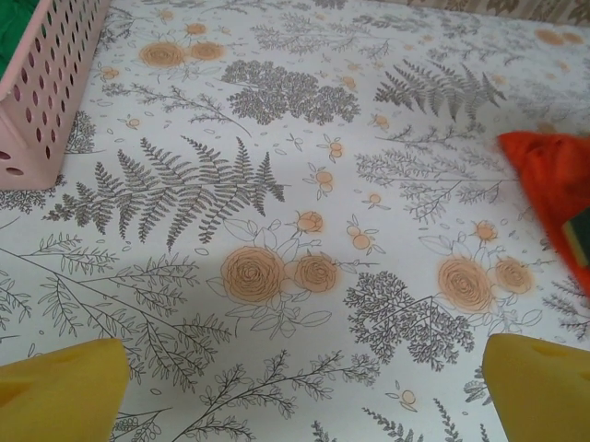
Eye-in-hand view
### Give the along-axis distance from the fingertip plane to the pink basket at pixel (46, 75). No need to be exact.
Approximately 17 cm.

### Is the gripper more to the left than the pink basket is? Answer yes or no.
no

